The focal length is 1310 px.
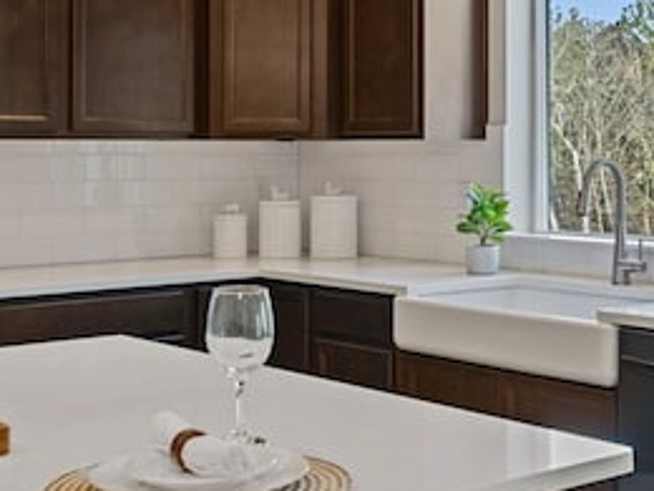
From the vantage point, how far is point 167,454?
68.1 inches

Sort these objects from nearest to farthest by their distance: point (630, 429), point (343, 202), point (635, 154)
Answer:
1. point (630, 429)
2. point (635, 154)
3. point (343, 202)

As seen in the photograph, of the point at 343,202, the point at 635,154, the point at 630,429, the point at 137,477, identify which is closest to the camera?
the point at 137,477

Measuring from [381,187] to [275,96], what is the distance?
597 millimetres

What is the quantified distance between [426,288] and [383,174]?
3.64 feet

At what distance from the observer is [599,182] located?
4.42 m

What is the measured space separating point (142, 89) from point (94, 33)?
269 mm

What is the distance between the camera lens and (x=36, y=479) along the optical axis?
5.62ft

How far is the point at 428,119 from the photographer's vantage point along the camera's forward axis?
4.52 meters

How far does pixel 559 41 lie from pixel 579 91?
0.70 feet

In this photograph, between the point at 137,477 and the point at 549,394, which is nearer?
the point at 137,477

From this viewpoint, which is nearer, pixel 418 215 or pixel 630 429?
pixel 630 429

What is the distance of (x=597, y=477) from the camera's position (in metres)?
1.75

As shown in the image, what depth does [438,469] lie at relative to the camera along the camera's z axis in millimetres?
1716

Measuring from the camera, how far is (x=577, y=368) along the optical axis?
3.44m

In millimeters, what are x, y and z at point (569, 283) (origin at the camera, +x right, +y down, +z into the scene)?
(782, 122, 4188)

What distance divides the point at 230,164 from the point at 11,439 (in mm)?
3513

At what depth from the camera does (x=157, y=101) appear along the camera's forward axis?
4806 millimetres

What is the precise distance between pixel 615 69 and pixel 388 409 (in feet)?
8.32

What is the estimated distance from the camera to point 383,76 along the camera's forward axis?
467 cm

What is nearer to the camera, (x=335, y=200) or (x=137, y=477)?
(x=137, y=477)

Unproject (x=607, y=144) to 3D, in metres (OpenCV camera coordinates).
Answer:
(0.96, -0.34, 4.39)

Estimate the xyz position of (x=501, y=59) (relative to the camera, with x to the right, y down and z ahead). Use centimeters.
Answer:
(63, -67, 463)
